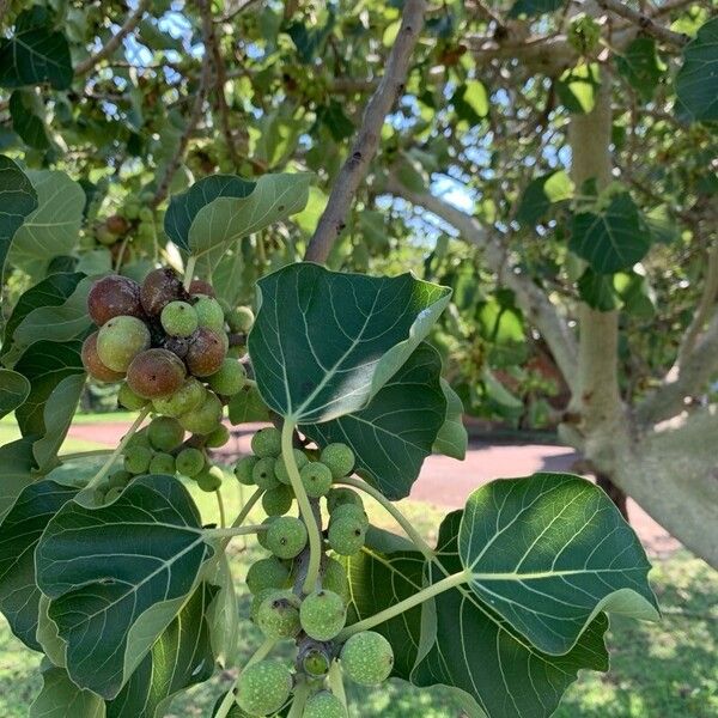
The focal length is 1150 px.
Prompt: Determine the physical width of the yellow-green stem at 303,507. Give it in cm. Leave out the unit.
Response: 0.5

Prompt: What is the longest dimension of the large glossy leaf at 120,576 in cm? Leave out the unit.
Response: 11.0

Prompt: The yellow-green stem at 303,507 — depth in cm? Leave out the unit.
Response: 54.8

